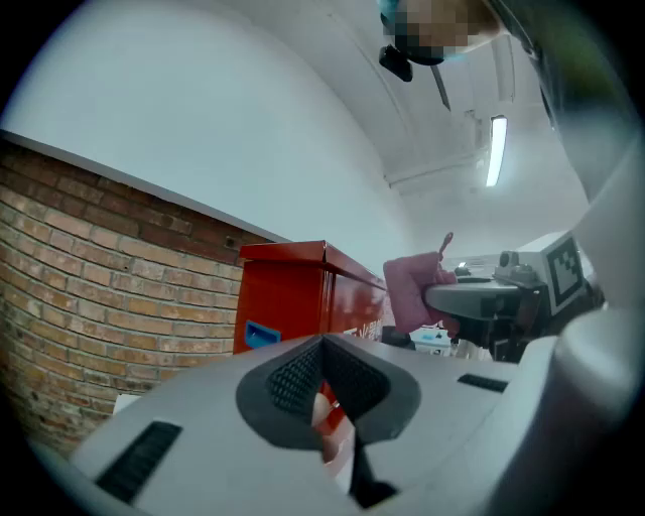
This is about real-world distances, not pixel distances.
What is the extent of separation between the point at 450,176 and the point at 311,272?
3.144 meters

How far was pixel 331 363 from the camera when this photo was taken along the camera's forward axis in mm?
95

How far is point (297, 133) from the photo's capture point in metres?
0.694

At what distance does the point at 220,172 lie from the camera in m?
0.414

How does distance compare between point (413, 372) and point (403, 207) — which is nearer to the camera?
point (413, 372)

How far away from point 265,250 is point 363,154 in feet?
5.506

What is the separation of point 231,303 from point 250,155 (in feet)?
1.921

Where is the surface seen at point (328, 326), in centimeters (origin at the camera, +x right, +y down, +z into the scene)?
(0.7, 7.5, 16.2)

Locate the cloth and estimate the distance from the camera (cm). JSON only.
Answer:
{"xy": [413, 292], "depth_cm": 14.6}

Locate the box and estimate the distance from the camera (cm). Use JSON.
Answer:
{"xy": [287, 298], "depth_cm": 17.9}

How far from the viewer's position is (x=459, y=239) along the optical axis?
2670mm

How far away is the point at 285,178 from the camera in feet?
2.046

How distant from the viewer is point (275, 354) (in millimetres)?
78

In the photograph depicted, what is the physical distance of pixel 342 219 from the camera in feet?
3.049

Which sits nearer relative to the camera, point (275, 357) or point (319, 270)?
point (275, 357)

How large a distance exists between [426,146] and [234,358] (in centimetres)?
282.3

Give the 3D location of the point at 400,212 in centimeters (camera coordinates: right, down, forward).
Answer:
(127.8, -75.9, 224.6)

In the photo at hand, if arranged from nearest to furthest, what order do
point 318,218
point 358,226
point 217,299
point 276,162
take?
1. point 217,299
2. point 276,162
3. point 318,218
4. point 358,226

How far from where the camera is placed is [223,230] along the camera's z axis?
534 millimetres
